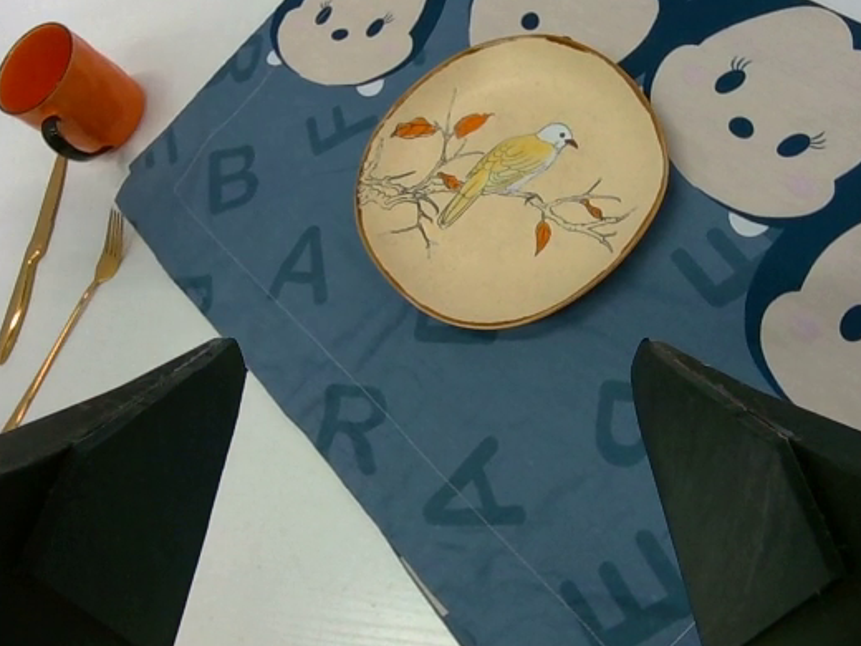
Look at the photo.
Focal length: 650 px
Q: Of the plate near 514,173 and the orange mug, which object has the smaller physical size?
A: The orange mug
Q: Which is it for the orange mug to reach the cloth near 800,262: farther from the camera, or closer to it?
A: Closer
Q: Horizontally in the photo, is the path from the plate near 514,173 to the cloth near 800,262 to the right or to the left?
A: Right
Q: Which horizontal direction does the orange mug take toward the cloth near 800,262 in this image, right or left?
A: Right
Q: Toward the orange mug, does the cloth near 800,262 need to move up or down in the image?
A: Up
